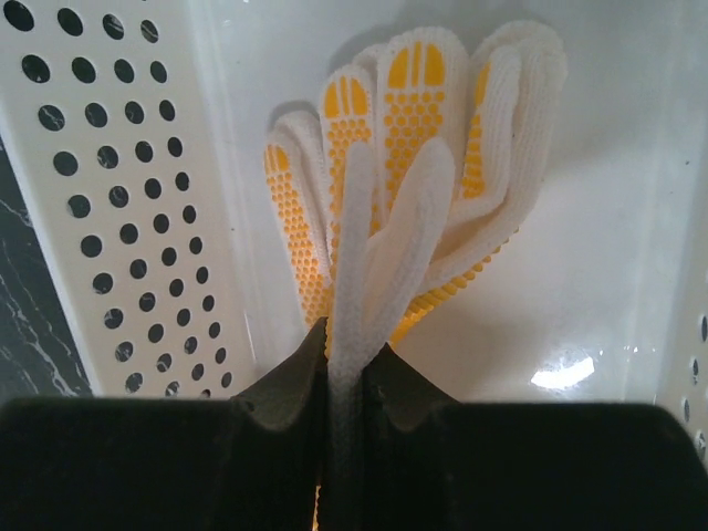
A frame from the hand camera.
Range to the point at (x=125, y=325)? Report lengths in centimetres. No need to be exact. Somewhere near 17 cm.
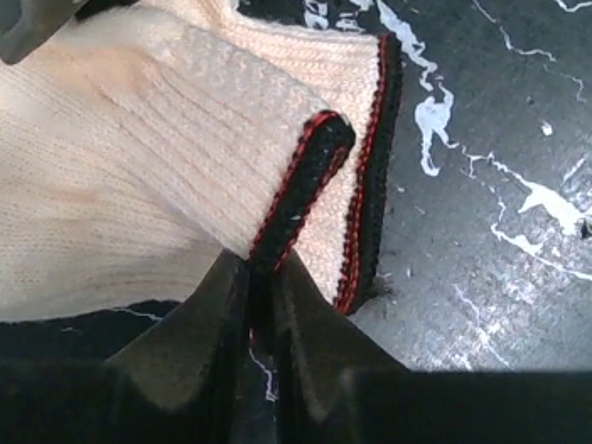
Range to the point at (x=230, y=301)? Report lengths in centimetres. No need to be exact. Somewhere near 11 cm.
